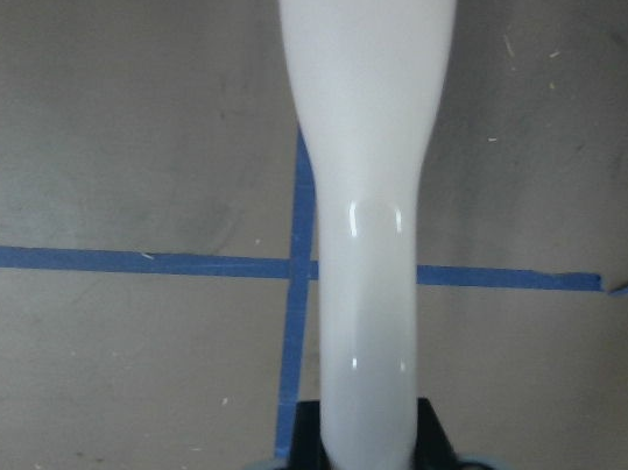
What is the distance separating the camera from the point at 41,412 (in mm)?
261

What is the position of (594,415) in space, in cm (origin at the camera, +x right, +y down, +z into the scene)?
(15.6, 10.1, 29.7)

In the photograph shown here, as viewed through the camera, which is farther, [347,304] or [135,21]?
[135,21]

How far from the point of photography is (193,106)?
221 mm

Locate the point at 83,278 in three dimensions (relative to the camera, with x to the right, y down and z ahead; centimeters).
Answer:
(-10.2, 1.9, 24.1)

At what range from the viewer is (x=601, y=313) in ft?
0.901

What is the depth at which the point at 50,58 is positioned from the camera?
21.0cm

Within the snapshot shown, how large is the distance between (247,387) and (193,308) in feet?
0.166

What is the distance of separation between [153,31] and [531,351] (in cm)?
23.4

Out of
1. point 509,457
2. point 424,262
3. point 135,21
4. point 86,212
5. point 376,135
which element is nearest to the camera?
point 376,135

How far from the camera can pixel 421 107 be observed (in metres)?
0.129

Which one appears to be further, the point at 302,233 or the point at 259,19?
the point at 302,233

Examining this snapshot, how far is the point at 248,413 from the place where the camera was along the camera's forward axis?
0.896 feet

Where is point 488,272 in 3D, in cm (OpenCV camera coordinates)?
(8.5, 1.8, 26.0)

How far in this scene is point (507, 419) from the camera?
11.46 inches

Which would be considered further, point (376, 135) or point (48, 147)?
point (48, 147)

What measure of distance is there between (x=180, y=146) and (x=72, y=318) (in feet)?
0.310

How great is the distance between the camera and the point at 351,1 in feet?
0.395

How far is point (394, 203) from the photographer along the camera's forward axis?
0.128 meters

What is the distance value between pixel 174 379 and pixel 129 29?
15.9 centimetres

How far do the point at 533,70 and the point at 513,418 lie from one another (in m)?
0.181

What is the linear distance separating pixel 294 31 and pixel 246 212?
11.9 centimetres

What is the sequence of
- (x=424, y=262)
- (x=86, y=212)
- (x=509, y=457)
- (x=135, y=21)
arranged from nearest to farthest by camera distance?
(x=135, y=21)
(x=86, y=212)
(x=424, y=262)
(x=509, y=457)
